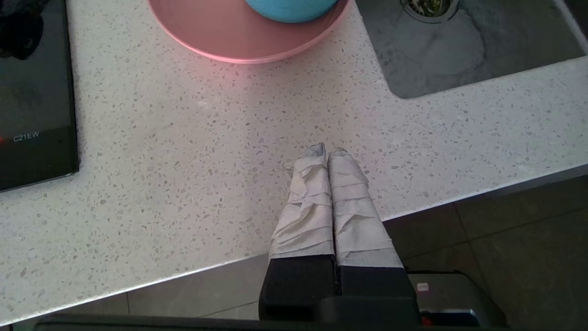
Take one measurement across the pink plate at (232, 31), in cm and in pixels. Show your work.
Actual size ≈ 14.6 cm
Edges: (166, 31), (329, 31)
Size in the image = 329 - 166 = 163 px
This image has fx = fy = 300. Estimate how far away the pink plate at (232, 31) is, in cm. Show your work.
Depth = focal length * actual size / size in the image = 300 * 14.6 / 163 = 26.9 cm
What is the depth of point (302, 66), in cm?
28.9
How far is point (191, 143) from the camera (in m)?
0.269
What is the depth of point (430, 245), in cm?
114.2
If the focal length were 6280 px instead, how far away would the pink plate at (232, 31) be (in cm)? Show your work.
Depth = focal length * actual size / size in the image = 6280 * 14.6 / 163 = 562.5 cm
